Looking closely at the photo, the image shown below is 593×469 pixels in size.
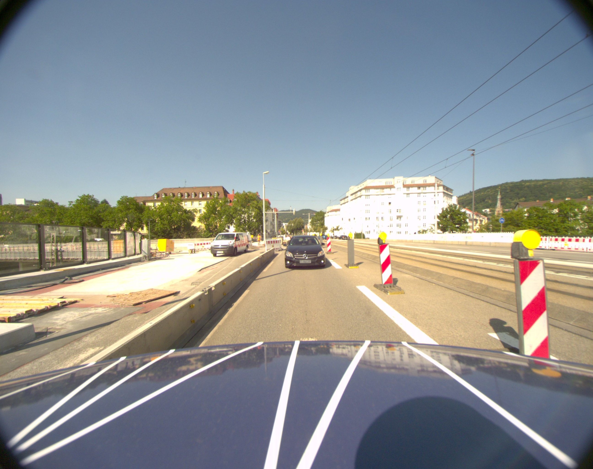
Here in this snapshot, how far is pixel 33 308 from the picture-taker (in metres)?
4.92

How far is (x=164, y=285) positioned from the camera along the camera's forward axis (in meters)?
7.59

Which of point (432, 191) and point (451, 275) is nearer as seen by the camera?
point (451, 275)

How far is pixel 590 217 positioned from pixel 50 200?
543 feet

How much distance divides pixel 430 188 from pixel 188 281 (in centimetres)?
9060

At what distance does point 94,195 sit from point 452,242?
10513cm

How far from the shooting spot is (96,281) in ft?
26.8

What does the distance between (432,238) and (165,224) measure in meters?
73.9

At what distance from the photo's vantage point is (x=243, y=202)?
6583 cm

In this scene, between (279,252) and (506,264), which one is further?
(279,252)

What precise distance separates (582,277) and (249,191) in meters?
70.6

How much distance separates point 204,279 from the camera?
803cm

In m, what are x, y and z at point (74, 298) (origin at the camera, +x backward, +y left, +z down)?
(-6.09, 6.53, 1.79)

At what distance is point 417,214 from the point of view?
79217mm

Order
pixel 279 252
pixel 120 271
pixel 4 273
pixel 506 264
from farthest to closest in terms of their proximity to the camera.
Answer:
pixel 4 273 → pixel 279 252 → pixel 120 271 → pixel 506 264

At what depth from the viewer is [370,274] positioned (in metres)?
7.93

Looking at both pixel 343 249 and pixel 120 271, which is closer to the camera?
pixel 120 271

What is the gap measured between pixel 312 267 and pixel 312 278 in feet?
3.12

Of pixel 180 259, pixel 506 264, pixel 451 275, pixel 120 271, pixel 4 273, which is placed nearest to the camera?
pixel 451 275

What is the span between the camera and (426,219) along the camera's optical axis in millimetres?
78768

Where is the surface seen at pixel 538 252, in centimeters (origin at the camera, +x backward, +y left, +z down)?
(-1573, -1819, 117)

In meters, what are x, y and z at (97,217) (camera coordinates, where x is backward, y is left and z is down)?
(-72.88, 70.11, -6.76)

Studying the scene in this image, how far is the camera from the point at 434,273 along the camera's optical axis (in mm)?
7153
